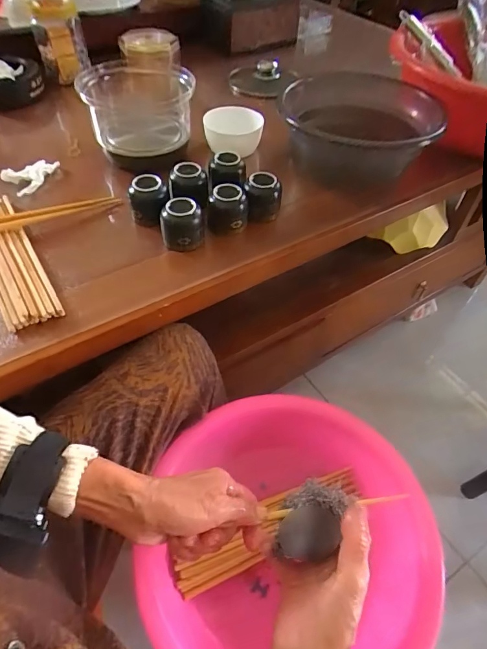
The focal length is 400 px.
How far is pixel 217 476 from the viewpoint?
0.344 m

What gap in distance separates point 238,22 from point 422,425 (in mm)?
1003

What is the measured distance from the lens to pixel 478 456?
86.5 centimetres

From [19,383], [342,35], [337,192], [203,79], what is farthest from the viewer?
[342,35]

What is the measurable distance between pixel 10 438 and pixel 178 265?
0.898 ft

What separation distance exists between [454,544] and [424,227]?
60.3 centimetres

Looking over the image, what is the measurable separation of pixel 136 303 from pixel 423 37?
707mm

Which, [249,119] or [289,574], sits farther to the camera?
[249,119]

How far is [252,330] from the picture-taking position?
67.7 cm

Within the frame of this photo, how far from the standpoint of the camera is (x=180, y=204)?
0.493 meters

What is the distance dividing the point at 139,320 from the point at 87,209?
0.214 metres

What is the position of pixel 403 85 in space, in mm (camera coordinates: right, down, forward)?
(256, -382, 648)

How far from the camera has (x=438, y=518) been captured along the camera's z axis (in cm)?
78.1

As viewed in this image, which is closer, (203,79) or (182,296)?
(182,296)

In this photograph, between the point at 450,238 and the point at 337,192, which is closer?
the point at 337,192

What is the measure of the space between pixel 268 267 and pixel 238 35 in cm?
76.5

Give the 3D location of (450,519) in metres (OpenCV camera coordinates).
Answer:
(0.398, 0.375, 0.777)

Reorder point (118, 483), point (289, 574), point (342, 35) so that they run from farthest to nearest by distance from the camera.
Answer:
1. point (342, 35)
2. point (289, 574)
3. point (118, 483)

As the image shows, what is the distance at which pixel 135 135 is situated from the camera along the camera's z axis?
63.3cm

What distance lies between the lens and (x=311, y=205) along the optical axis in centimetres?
59.7

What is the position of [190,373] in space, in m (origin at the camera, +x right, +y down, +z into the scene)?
(-0.060, 0.055, 0.452)

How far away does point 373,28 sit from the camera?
1.130 metres

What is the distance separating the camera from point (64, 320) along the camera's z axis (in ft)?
1.413
